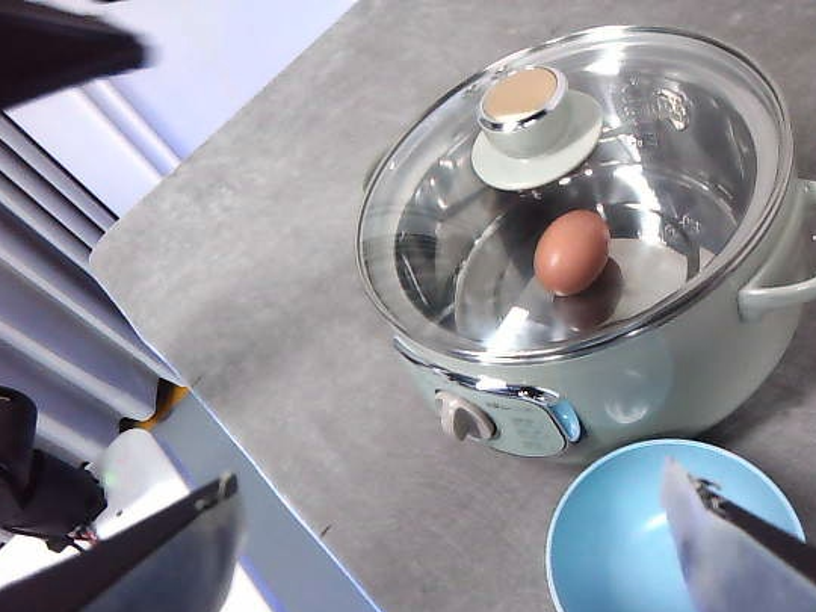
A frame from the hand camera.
Find the true width of the steamer. Answer: 23.3 cm
Does the brown egg or the steamer sit farther from the camera? Answer: the brown egg
